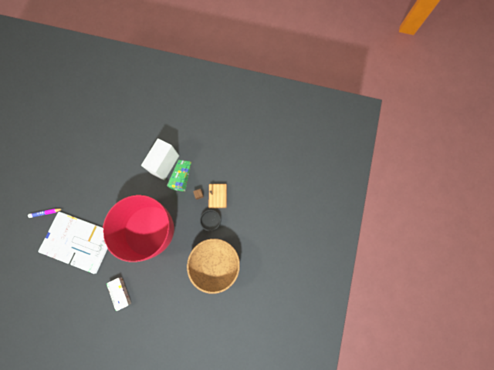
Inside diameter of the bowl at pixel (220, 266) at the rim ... 133 mm
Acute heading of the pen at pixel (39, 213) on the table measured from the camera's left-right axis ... 12°
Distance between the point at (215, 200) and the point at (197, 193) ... 55 mm
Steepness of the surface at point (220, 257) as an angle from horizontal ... 1°
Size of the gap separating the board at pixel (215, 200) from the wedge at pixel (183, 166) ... 72 mm
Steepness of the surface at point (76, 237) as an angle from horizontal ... 0°
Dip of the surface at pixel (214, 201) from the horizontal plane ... 0°
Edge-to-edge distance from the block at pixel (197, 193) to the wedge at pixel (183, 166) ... 29 mm
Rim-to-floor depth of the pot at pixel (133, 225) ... 103 mm
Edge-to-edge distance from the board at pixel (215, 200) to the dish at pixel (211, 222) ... 10 mm
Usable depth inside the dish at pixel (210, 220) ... 15 mm
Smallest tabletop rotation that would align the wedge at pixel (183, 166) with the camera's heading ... 11°
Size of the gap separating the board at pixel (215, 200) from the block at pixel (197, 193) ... 18 mm
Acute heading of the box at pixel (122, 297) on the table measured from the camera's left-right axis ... 65°
